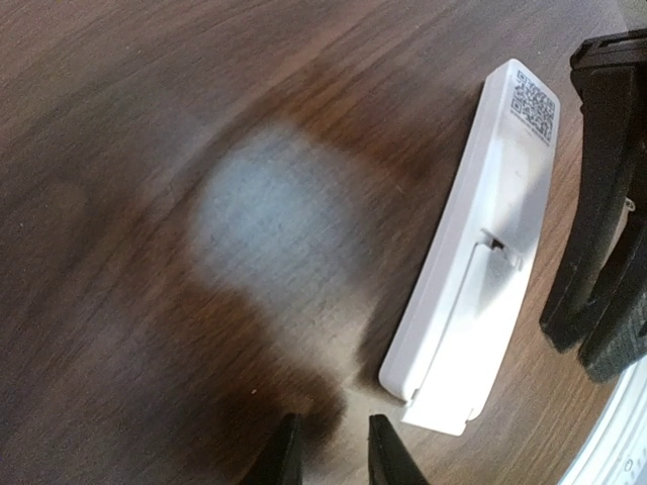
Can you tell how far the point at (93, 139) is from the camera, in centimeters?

I'd estimate 9.3 centimeters.

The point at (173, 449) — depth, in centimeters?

Estimated at 9.3 centimeters.

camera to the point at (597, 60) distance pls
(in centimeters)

The camera is 7.3 centimeters from the point at (597, 60).

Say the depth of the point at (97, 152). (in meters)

Its depth is about 0.093 meters.

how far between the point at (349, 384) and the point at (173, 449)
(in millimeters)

Close to 65 millimeters.

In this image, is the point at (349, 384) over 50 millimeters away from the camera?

Yes

